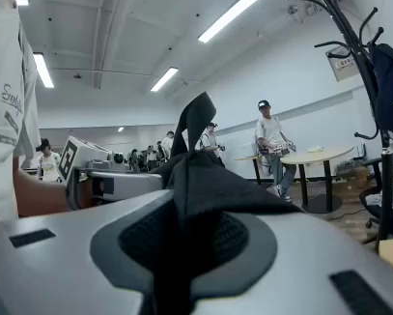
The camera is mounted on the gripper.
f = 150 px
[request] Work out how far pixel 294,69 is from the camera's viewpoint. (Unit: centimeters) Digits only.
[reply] 210.8
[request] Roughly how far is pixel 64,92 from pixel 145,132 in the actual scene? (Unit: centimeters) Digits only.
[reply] 303.5
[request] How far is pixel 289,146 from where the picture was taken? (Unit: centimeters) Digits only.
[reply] 226.7
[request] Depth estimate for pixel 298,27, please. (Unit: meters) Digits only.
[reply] 1.711
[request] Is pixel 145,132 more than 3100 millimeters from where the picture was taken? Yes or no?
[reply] Yes
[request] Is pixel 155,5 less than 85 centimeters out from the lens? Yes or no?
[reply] No
